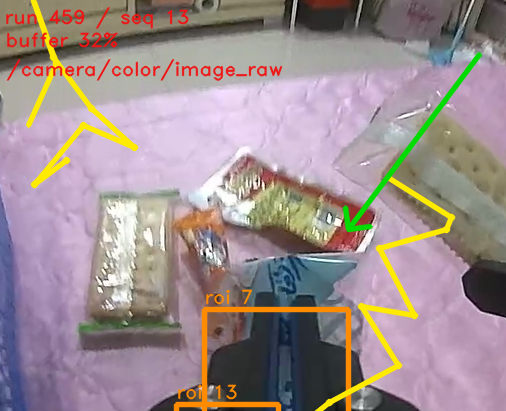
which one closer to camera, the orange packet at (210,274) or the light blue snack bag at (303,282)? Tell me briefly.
Going with the light blue snack bag.
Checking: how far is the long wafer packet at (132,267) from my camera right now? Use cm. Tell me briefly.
Estimated at 32 cm.
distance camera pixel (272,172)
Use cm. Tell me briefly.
I'd estimate 40 cm.
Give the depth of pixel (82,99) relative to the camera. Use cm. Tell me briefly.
Estimated at 125 cm.
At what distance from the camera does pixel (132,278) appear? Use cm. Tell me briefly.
Roughly 31 cm from the viewpoint.
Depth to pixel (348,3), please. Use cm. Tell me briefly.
About 166 cm.
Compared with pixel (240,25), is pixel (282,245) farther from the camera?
no
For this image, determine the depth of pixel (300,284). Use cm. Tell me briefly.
Its depth is about 13 cm.
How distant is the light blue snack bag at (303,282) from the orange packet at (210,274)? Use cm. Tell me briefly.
~18 cm
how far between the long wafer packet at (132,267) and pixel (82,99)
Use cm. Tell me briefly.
The distance is about 108 cm.
